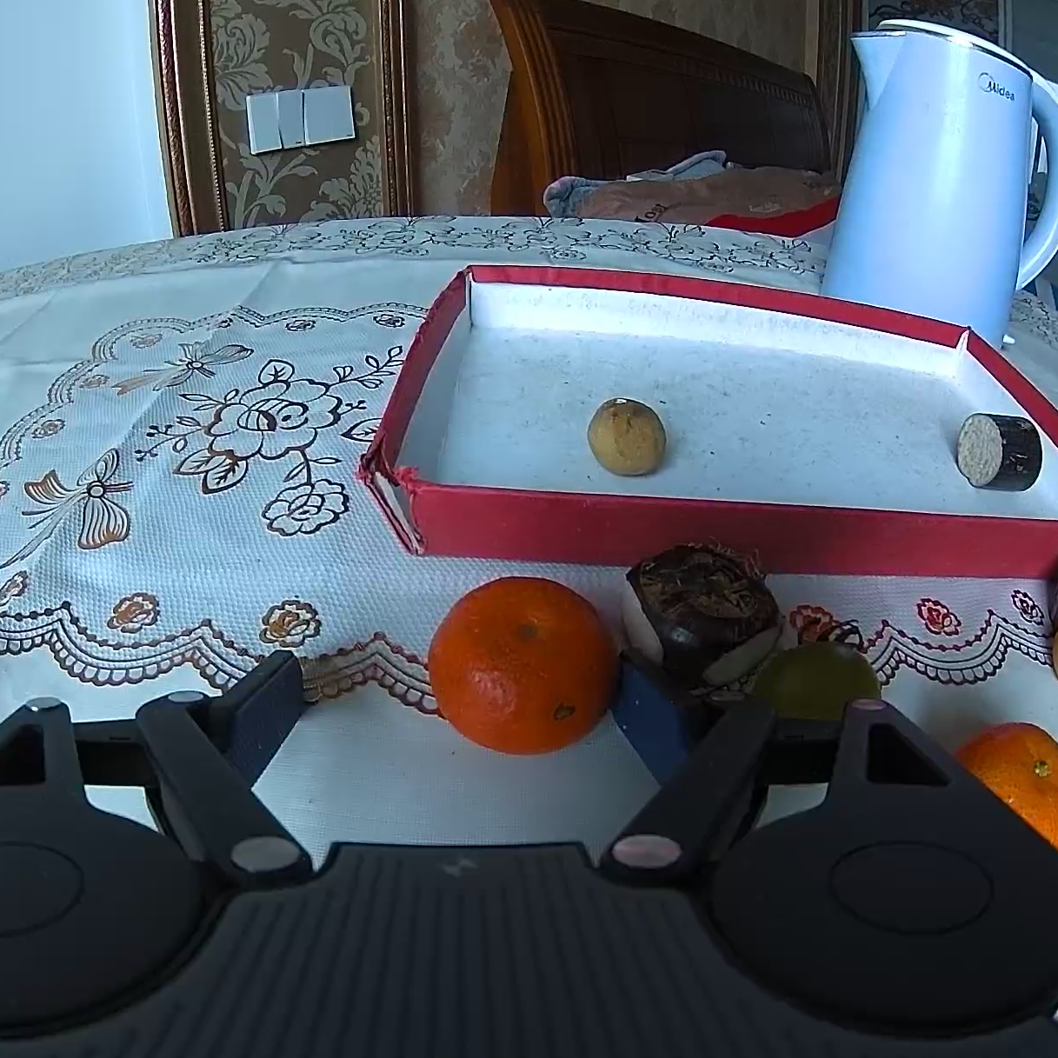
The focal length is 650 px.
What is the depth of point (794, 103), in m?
1.750
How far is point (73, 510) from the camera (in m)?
0.223
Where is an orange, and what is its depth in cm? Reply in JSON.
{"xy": [524, 663], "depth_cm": 13.8}
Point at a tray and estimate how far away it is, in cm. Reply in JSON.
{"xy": [809, 415], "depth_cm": 27.3}
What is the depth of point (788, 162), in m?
1.783
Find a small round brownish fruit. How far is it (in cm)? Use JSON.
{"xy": [626, 432], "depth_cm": 22.1}
